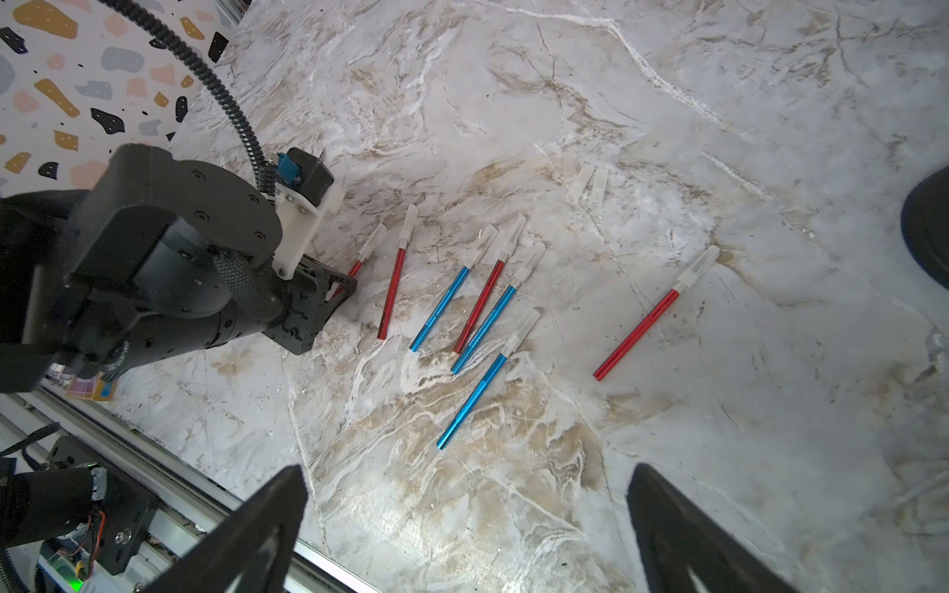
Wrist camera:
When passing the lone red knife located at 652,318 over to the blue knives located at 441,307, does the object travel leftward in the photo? yes
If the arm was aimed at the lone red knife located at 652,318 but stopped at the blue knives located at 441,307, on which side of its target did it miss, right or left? left
